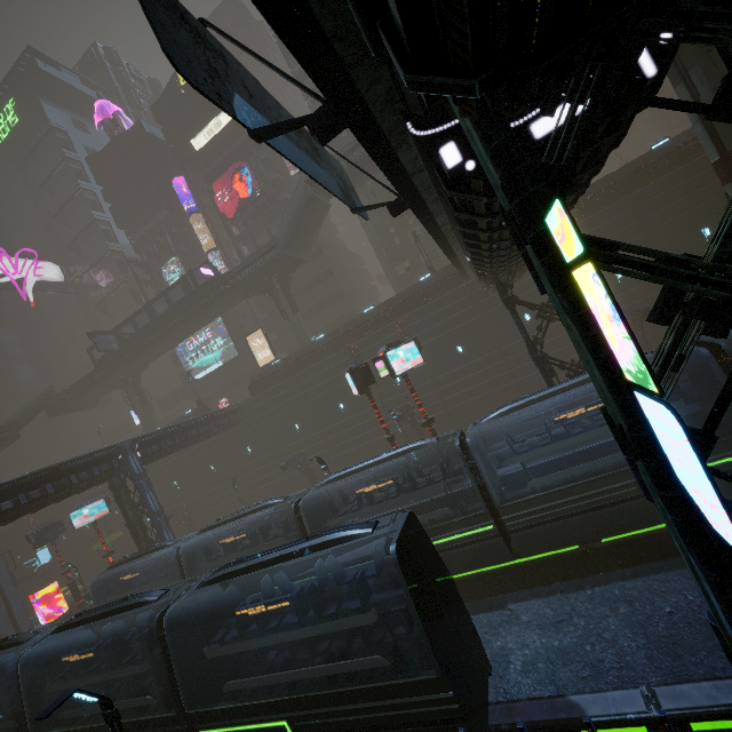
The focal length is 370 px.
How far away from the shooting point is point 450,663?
807cm

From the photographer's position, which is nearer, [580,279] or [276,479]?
[580,279]

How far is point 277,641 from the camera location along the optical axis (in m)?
9.31

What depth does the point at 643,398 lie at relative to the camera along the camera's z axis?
3.30 meters

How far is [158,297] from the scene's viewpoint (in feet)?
135

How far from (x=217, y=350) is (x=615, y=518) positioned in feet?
162

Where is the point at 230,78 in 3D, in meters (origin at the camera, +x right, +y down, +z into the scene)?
(-2.29, -4.85, 6.18)

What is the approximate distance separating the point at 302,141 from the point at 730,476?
9831 mm

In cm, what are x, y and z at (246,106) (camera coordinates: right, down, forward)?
(-204, -442, 625)

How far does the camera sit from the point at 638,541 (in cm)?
1312

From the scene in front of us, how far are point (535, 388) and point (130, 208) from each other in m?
59.4

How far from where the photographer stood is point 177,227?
53.7 meters

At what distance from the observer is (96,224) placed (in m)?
63.1

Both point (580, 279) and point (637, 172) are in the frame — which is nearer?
point (580, 279)

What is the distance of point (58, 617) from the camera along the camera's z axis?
32.8m

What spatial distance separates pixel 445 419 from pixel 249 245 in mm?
35618

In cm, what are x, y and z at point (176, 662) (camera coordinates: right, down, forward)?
(-547, 858, 1058)

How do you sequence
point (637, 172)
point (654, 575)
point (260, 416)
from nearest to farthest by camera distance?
1. point (654, 575)
2. point (637, 172)
3. point (260, 416)

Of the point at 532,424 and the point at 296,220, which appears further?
the point at 296,220

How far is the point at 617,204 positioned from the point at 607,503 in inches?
905

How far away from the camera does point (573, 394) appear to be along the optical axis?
14.4m

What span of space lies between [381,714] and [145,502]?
79.1ft

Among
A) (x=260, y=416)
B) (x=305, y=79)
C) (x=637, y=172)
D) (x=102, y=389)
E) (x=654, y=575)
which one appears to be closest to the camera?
(x=654, y=575)
